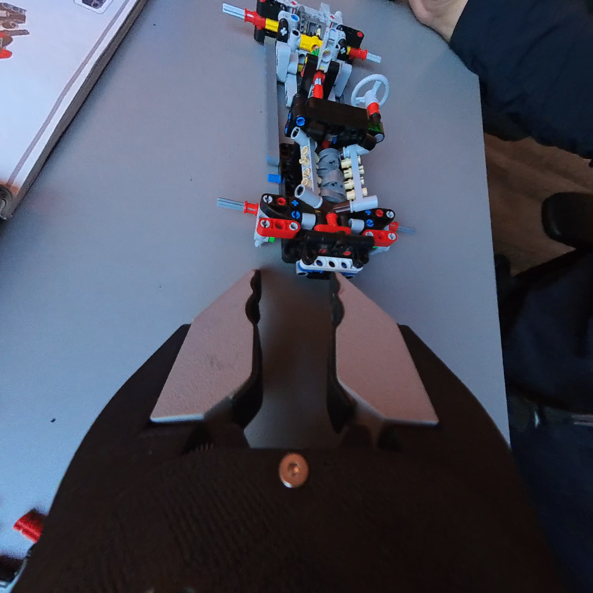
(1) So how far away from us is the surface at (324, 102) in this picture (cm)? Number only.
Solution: 14.7
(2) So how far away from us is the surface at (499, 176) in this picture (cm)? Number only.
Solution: 142.6
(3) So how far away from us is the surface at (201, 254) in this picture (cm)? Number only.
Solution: 14.9
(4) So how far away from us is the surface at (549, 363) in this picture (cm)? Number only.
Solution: 22.2
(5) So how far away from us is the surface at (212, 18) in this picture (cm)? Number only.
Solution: 19.9
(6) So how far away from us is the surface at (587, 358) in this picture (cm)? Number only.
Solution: 20.4
